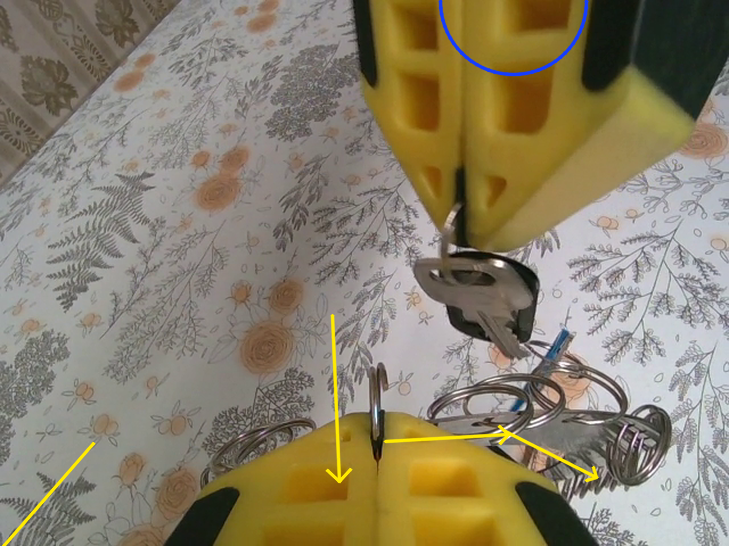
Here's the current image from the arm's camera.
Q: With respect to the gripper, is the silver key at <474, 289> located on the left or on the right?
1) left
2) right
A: 2
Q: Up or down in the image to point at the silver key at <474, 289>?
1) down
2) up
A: 2
